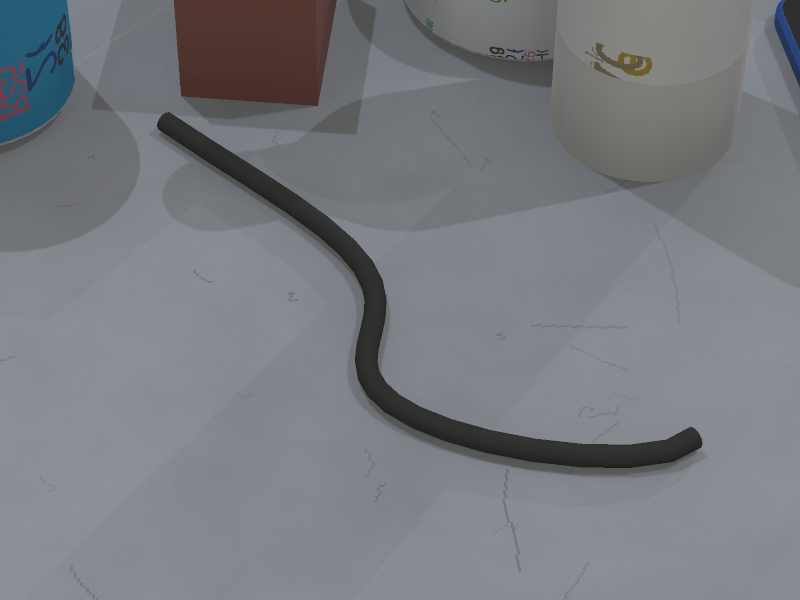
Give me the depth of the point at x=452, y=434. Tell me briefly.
Somewhere near 0.657 m.
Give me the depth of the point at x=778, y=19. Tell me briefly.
Somewhere near 0.781 m.
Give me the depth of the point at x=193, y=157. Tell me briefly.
Somewhere near 0.742 m.
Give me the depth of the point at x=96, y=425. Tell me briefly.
Somewhere near 0.665 m.
